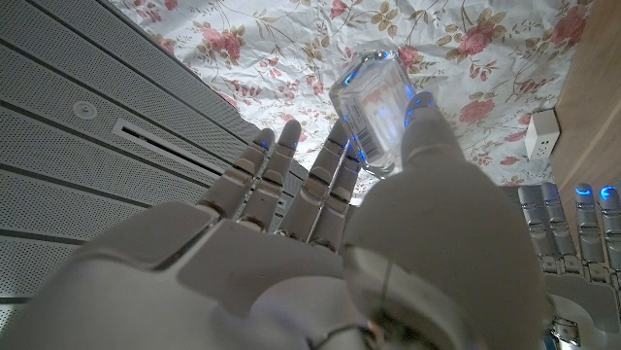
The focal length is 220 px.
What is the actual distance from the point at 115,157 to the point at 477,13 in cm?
142.4

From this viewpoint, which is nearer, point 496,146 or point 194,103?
point 496,146

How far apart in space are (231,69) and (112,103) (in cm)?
89.8

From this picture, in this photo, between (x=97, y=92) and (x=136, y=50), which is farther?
(x=136, y=50)

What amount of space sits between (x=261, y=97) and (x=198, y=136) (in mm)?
903

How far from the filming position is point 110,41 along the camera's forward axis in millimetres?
1080

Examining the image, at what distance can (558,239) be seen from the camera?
0.30 meters

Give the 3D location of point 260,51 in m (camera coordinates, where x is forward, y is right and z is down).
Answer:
(0.530, -0.131, -0.295)

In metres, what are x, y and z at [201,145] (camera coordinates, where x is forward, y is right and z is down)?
(1.352, -0.703, -0.213)

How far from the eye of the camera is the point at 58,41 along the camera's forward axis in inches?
37.35

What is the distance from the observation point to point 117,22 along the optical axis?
1.11m

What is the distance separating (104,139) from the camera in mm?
1025

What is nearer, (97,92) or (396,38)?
(396,38)

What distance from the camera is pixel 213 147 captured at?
4.633 feet

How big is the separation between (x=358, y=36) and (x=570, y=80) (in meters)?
0.48

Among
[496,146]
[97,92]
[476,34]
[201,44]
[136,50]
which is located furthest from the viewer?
[136,50]

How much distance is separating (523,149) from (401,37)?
60.8cm

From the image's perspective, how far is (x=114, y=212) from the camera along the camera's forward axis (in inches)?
40.43

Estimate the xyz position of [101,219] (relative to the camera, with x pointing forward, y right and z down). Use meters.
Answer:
(0.994, -0.972, 0.155)

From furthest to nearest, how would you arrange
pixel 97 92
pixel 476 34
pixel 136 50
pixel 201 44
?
pixel 136 50, pixel 97 92, pixel 201 44, pixel 476 34

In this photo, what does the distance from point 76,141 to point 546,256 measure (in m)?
1.54

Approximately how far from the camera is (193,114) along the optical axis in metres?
1.34

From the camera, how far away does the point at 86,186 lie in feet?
3.17
